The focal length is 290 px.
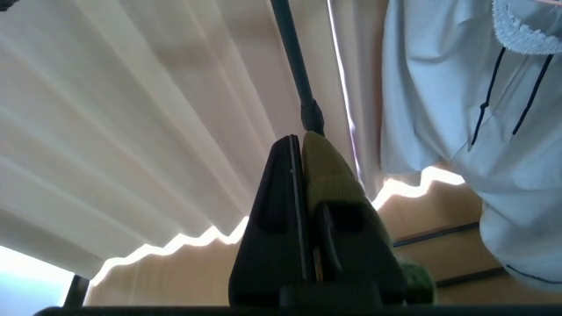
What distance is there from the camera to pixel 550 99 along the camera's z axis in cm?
37.7

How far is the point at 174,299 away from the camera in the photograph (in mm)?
1182

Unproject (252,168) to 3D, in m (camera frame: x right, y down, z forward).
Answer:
(-0.096, 0.034, 1.012)

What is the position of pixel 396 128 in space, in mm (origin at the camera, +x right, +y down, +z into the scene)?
(293, -77, 709)

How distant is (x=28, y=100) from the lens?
2.335 ft

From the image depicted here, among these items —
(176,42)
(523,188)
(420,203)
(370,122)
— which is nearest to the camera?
(523,188)

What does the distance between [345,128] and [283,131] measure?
0.640 feet

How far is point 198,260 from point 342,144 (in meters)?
0.832

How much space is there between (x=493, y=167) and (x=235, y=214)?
3.104 feet

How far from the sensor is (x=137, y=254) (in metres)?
1.353

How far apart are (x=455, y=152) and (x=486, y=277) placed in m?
0.624

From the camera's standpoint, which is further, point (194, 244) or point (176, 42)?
point (194, 244)

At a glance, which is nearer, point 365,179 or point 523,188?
point 523,188

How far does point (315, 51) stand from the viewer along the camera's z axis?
68.7 centimetres

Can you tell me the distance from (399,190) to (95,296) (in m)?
1.442

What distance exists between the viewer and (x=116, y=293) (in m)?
1.270

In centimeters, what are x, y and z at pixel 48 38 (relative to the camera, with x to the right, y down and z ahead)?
(-51.6, -27.2, 62.5)

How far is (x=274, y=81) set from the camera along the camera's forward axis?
0.738 meters

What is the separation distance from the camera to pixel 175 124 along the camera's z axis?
32.56 inches

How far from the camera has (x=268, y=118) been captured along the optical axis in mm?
834

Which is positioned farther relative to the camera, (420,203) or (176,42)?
(420,203)

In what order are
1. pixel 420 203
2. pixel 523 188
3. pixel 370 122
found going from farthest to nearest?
pixel 420 203 > pixel 370 122 > pixel 523 188

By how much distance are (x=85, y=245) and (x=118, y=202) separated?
0.397m
